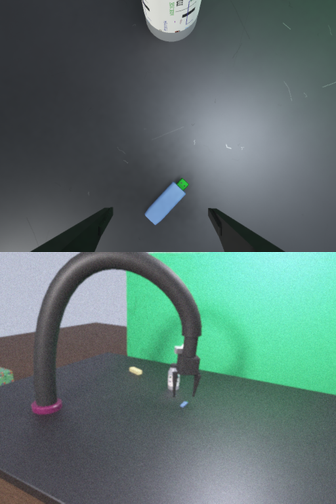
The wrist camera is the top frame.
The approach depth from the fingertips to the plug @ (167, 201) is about 24 millimetres.
